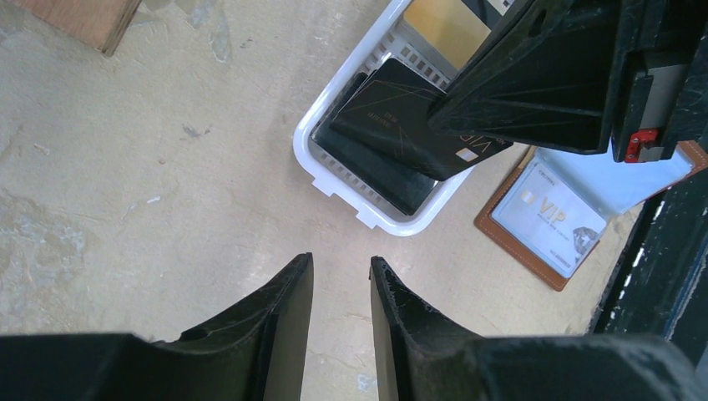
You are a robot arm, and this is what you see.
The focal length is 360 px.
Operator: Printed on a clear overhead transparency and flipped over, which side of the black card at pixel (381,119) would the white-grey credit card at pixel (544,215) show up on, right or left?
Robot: left
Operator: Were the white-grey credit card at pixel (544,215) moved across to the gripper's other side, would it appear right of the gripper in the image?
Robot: no
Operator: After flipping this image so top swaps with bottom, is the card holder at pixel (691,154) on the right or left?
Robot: right
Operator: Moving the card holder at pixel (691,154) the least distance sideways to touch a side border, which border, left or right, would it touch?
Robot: right
